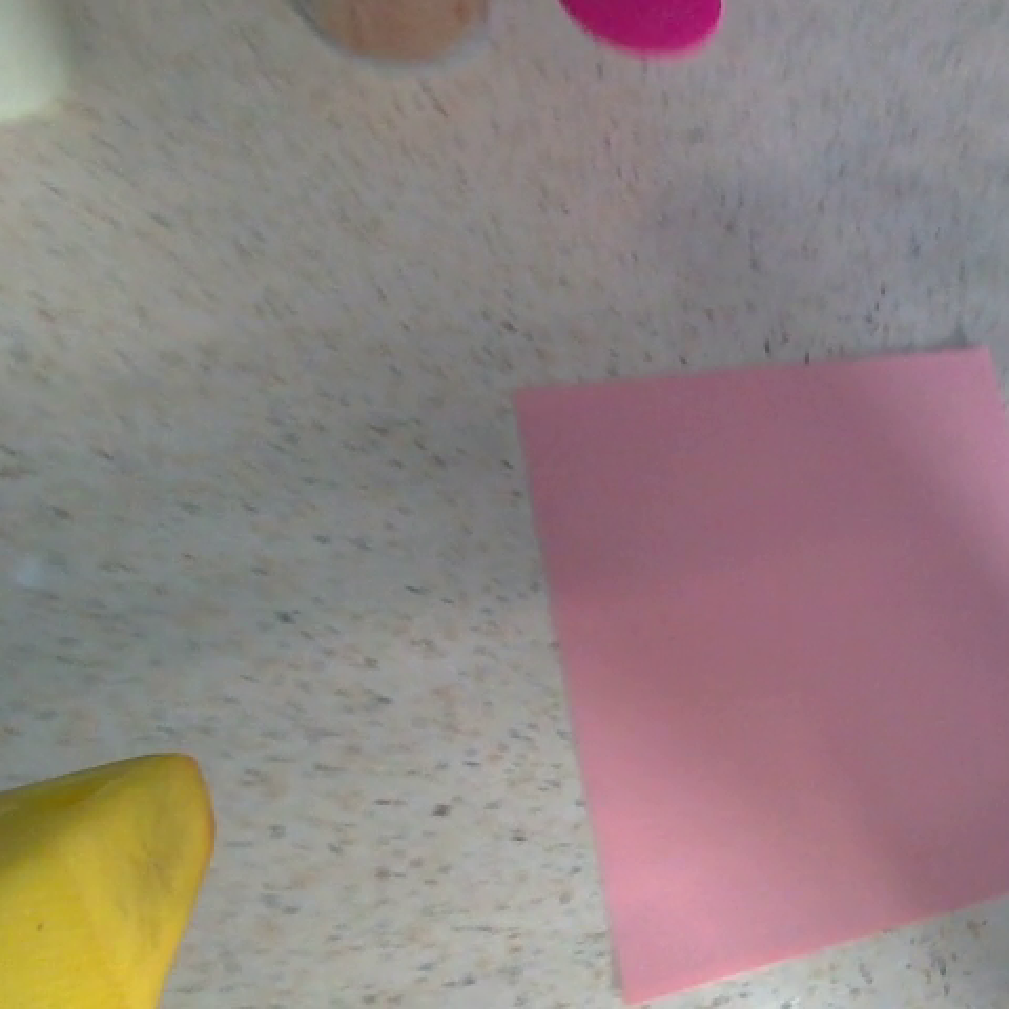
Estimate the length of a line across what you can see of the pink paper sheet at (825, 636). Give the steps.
Physical span ≈ 19.5 cm
Edges: (776, 369), (880, 929)
Span in pixels = √((880 − 776)² + (929 − 369)²) = 570 px
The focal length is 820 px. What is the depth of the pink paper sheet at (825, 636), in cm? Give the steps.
Distance from the camera = focal length × physical span ÷ span in pixels = 820 × 19.5 ÷ 570 = 28.1 cm
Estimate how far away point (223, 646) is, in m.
0.242
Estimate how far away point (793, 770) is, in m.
0.267
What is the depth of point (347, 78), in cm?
30.7
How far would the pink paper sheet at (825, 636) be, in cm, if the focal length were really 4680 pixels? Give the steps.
Distance from the camera = focal length × physical span ÷ span in pixels = 4680 × 19.5 ÷ 570 = 160.1 cm
